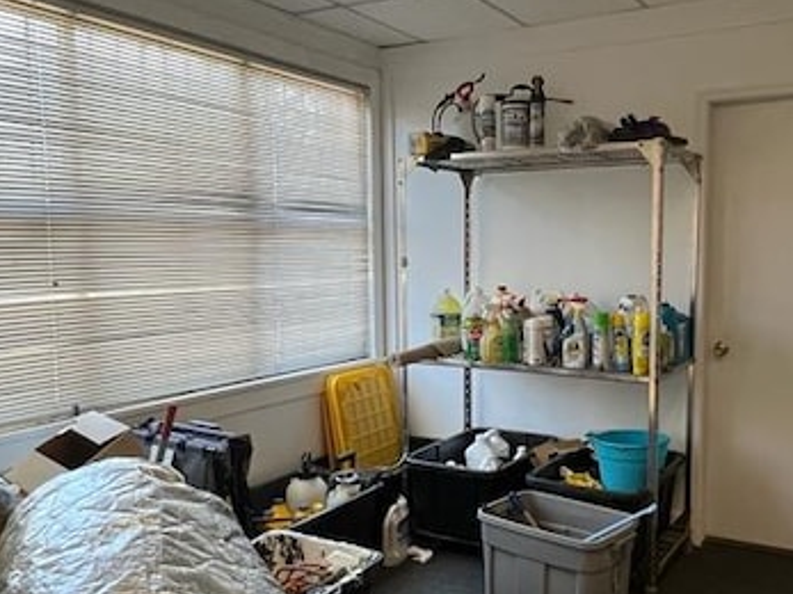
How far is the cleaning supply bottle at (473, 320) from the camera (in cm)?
367.4
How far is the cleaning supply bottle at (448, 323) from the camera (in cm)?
388.5
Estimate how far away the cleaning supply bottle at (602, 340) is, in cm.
334.8
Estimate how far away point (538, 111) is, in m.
3.49
